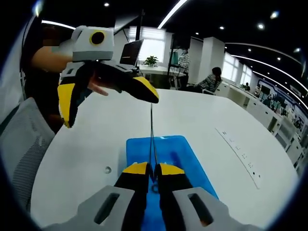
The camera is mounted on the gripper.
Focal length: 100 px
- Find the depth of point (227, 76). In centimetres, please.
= 395.2
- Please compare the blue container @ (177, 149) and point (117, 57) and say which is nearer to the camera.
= blue container @ (177, 149)
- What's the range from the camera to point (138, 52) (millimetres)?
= 645
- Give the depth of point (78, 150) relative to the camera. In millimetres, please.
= 193
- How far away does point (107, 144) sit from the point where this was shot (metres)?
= 0.232
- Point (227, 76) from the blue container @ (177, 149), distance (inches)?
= 224.7
